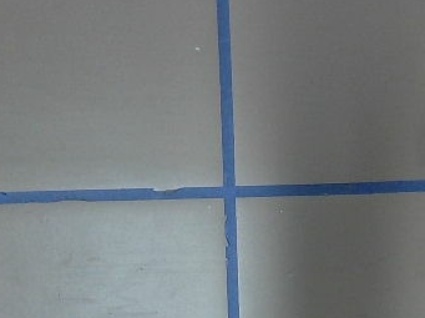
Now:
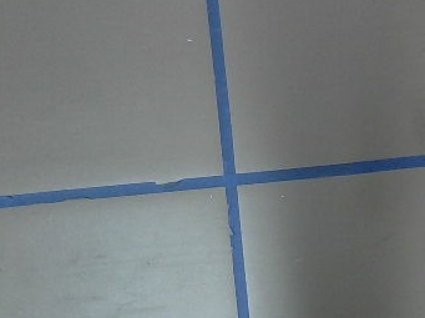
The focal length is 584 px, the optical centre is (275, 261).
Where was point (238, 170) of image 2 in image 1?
[238, 182]
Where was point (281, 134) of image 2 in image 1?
[283, 149]
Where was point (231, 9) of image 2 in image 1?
[241, 19]
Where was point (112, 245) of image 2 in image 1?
[106, 248]
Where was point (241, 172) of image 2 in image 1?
[240, 185]
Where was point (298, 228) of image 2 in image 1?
[294, 244]
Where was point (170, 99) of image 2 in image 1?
[173, 106]
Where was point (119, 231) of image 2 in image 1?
[113, 235]
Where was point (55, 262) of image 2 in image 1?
[47, 262]
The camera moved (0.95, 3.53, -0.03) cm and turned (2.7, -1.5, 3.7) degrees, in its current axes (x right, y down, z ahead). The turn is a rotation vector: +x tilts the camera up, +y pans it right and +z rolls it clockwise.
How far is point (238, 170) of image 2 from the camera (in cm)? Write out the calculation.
Match in image 1: (238, 182)
Lens distortion: small
Without the rotation = (238, 182) rotated by (-2.7, 1.5, -3.7) degrees = (249, 212)
Disparity in y = 212 - 170 = 42 px
Pixels from centre = 212 - 261 = -49 px
Depth = (focal length × move down - pixels from centre × move ahead) / disparity = (584 × 3.53 - (-49) × (-0.03)) / 42 = (2061.52 - 1.47) / 42 = 2060.05 / 42 = 49.0 cm
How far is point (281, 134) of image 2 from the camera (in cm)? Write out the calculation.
Match in image 1: (283, 149)
Lens distortion: small
Without the rotation = (283, 149) rotated by (-2.7, 1.5, -3.7) degrees = (292, 176)
Disparity in y = 176 - 134 = 42 px
Pixels from centre = 176 - 261 = -85 px
Depth = (focal length × move down - pixels from centre × move ahead) / disparity = (584 × 3.53 - (-85) × (-0.03)) / 42 = (2061.52 - 2.55) / 42 = 2058.97 / 42 = 49.0 cm
